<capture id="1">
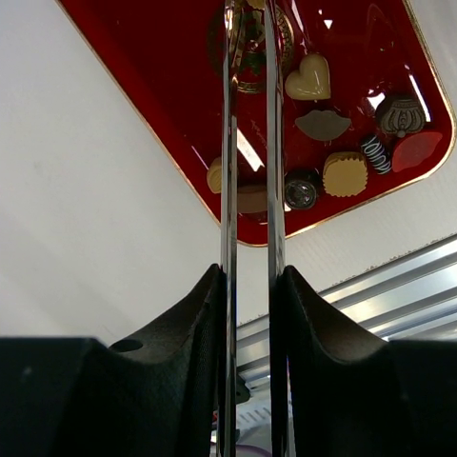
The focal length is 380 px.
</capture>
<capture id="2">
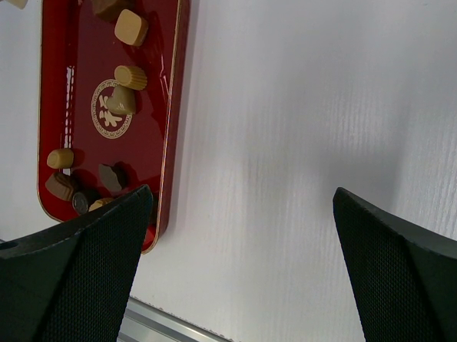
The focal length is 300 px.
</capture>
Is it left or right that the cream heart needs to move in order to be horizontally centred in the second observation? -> right
